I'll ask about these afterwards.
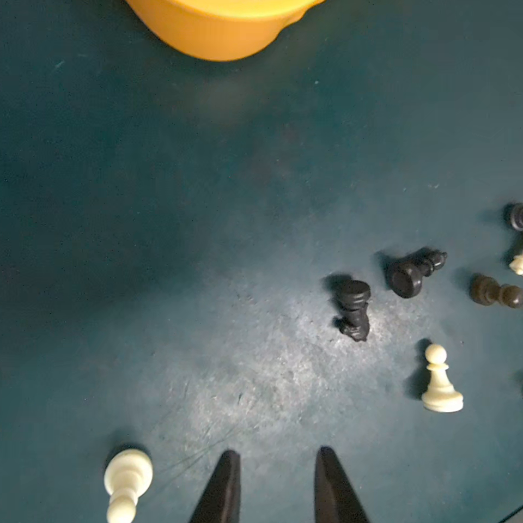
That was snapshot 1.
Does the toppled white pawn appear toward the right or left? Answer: left
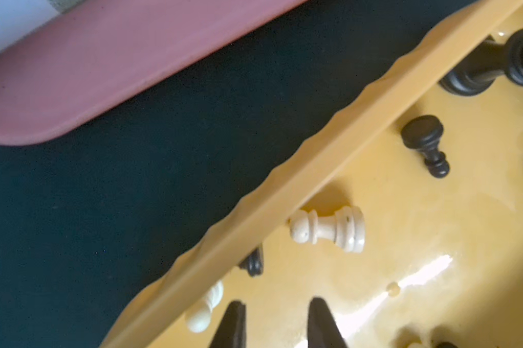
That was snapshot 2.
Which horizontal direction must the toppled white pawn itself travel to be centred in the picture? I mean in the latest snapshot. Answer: left
